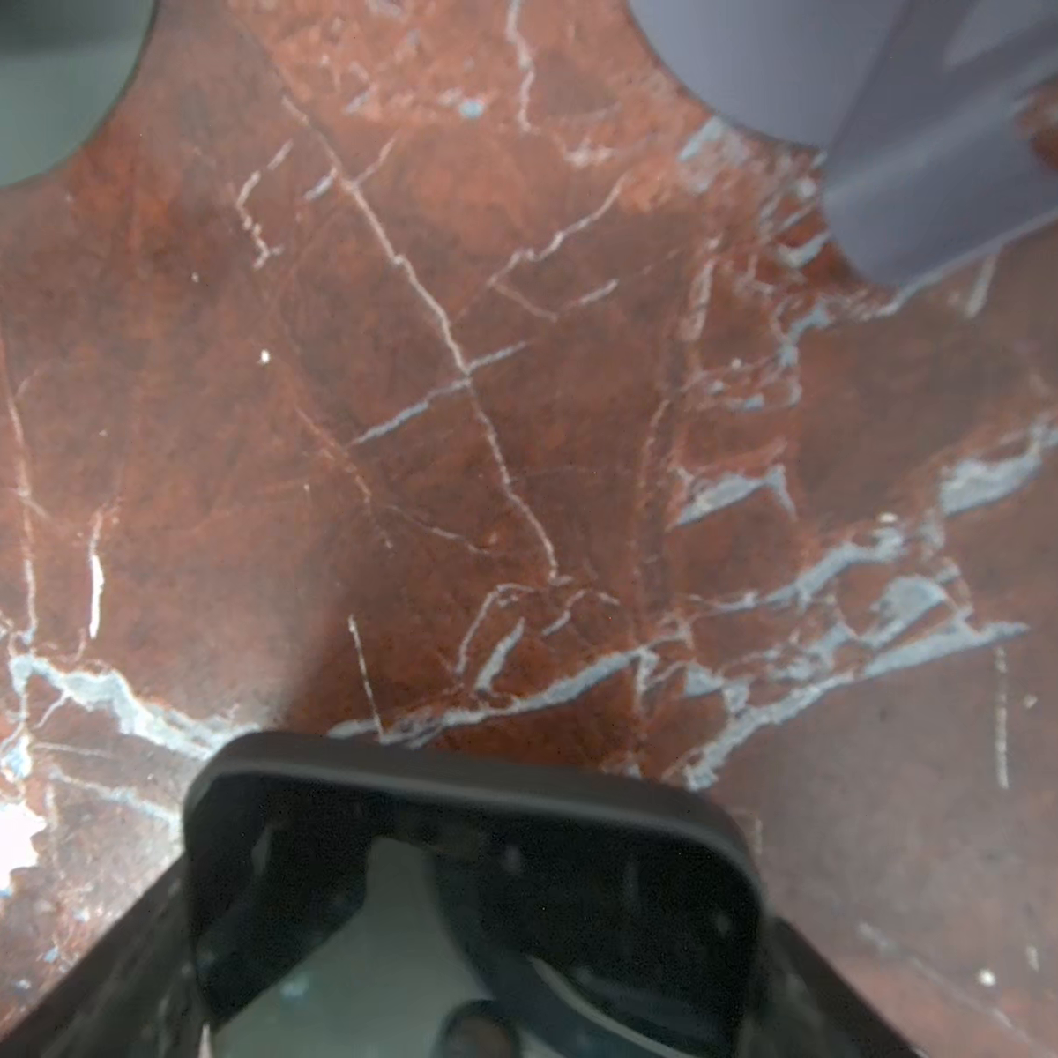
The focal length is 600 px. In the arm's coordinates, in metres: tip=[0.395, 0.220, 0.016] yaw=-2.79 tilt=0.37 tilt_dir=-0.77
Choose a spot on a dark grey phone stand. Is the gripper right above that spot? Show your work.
Dark grey phone stand: pixel (61, 49)
Where the gripper would land: (441, 846)
Gap right in the picture ≈ -0.057 m
Gap up in the picture ≈ 0.119 m
Picture right, in the arm's axes = (cos(yaw), sin(yaw)) = (cos(-2.79), sin(-2.79)) = (-0.939, -0.344)
Picture up, in the arm's axes = (-sin(yaw), cos(yaw)) = (0.344, -0.939)
Move = gap right · picture right + gap up · picture up = -0.057 · (-0.939, -0.344) + 0.119 · (0.344, -0.939) = (0.094, -0.092) m
Target = tip + move = (0.395, 0.220) + (0.094, -0.092) = (0.489, 0.128) m
Length of the move = √(0.094² + (-0.092)²) = 0.132 m
Lined up (within 0.02 m)? 0.132 ≥ 0.02, so no
